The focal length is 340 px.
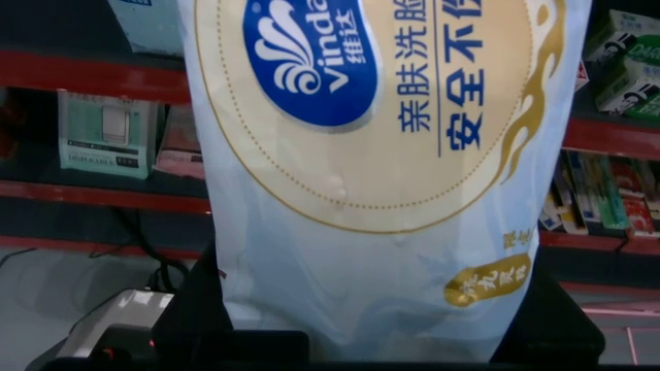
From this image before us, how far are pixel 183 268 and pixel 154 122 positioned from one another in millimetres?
562

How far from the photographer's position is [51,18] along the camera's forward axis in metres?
0.354

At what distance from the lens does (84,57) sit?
34.0cm

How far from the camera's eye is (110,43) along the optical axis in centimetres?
34.8

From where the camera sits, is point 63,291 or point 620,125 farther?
point 63,291

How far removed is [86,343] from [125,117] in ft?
2.097

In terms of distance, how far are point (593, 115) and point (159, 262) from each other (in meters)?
1.138

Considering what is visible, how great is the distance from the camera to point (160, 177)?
732mm

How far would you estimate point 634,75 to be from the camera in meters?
0.362

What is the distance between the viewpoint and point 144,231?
1.053 meters

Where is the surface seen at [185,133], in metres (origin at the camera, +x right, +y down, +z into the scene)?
(-0.313, -0.122, 0.741)

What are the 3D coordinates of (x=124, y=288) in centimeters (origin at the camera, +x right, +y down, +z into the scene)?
(-63.8, 31.2, 105.7)

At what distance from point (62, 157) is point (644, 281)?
171.0 centimetres

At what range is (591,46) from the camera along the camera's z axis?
41.1 cm

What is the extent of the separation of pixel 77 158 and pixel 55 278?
1.957 ft

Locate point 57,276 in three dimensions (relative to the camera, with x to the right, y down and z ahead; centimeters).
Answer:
(-84.8, 27.5, 105.6)

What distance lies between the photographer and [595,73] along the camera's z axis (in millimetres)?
405

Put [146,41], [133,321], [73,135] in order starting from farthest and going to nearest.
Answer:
[133,321] > [73,135] > [146,41]

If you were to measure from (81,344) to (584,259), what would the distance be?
5.115 ft

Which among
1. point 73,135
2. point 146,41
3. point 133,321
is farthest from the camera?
point 133,321

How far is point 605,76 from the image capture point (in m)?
0.390

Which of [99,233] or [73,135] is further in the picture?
[99,233]

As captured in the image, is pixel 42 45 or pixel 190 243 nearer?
pixel 42 45
